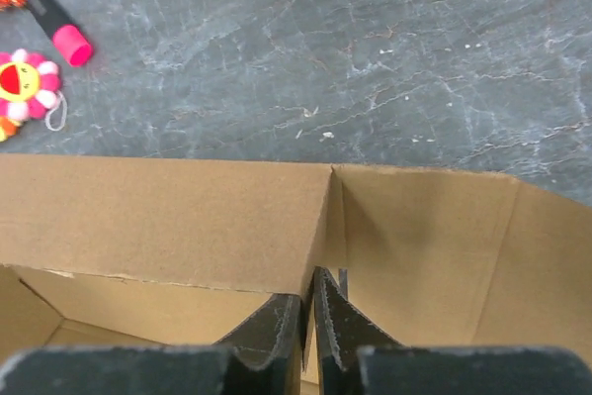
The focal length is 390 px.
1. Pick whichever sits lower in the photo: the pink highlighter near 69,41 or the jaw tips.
the jaw tips
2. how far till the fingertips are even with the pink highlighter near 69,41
27.8cm
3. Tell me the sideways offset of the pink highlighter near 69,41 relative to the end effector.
left 22.3cm
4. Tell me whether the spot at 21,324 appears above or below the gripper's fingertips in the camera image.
below
